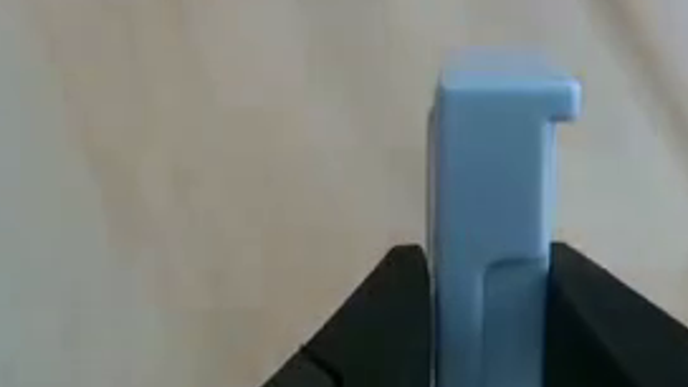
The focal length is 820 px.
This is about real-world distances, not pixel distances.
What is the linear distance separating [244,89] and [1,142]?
0.188 feet

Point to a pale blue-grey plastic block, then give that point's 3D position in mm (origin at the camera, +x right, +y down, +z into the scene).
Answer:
(497,309), at (19, 14, 102)

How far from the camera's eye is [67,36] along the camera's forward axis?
20.5 centimetres

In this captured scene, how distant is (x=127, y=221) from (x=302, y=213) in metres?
0.041

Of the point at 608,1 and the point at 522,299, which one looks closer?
the point at 522,299

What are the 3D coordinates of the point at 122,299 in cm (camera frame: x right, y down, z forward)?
(-5.0, 2.4, 19.7)

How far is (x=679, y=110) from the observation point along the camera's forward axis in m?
0.219

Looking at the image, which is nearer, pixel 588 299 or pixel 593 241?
pixel 588 299

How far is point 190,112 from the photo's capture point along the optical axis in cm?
20.5

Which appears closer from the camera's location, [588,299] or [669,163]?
[588,299]

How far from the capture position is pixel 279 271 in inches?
7.93

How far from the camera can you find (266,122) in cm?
20.7

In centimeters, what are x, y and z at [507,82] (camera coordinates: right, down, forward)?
(1.9, -1.3, 9.6)

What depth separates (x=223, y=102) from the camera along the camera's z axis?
207 millimetres

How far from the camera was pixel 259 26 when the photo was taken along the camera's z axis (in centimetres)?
21.1

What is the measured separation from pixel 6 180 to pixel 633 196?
0.511 feet

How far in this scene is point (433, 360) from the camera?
0.099 metres
